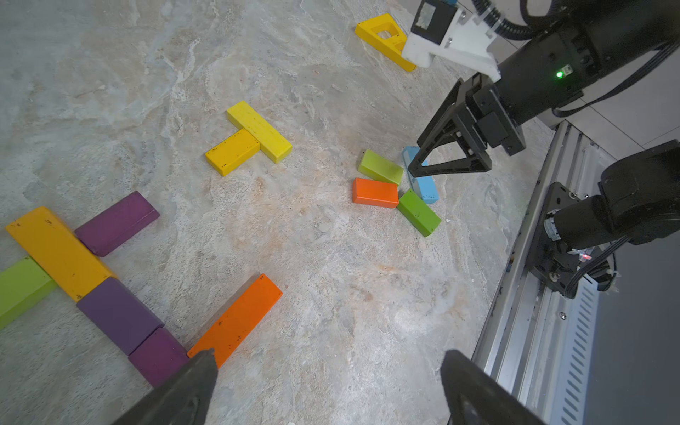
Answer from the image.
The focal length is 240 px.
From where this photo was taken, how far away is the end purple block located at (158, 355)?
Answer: I'd say 192 mm.
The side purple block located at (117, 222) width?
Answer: Looks like 32 mm.
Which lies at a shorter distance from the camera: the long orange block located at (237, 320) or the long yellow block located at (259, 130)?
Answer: It's the long orange block.
